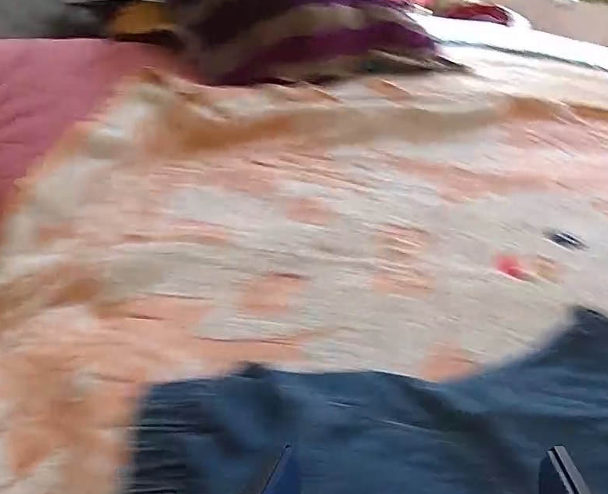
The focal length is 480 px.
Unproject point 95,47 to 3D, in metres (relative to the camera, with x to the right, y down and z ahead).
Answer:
(-0.314, -0.295, 0.611)

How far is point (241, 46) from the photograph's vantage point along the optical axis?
686 mm

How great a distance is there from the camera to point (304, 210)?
0.456 metres

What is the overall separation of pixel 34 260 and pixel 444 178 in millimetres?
422

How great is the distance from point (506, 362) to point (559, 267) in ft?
0.493

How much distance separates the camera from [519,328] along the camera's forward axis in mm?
301

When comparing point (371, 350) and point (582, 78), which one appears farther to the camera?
point (582, 78)

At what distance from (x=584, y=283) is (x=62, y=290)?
43.5cm

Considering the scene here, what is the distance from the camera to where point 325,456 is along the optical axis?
200 millimetres

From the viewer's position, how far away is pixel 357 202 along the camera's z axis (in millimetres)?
464

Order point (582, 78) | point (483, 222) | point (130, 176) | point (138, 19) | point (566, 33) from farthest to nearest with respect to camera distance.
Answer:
point (566, 33) > point (582, 78) > point (138, 19) > point (130, 176) > point (483, 222)

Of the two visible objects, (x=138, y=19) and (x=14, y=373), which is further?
(x=138, y=19)

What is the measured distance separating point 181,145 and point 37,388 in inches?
14.99

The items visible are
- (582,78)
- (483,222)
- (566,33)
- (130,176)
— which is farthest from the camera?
(566,33)

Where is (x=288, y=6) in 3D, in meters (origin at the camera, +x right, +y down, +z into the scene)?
(-0.044, -0.381, 0.699)

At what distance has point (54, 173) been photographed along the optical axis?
17.39 inches

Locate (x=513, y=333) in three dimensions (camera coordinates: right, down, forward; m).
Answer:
(0.141, 0.056, 0.298)

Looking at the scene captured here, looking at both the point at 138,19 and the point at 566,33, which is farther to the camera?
the point at 566,33

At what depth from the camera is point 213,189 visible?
0.503 metres

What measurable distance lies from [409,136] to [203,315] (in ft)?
1.248

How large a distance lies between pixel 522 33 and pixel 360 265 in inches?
58.78

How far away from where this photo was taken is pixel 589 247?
1.265 ft

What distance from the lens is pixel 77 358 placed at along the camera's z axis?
0.293 m
